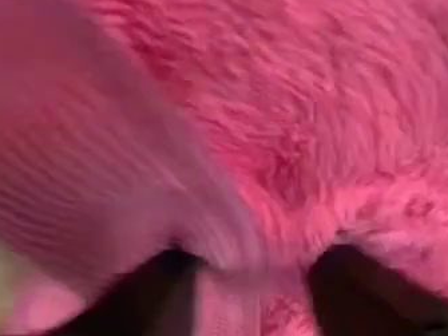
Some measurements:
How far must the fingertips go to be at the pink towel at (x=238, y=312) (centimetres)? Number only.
2.0
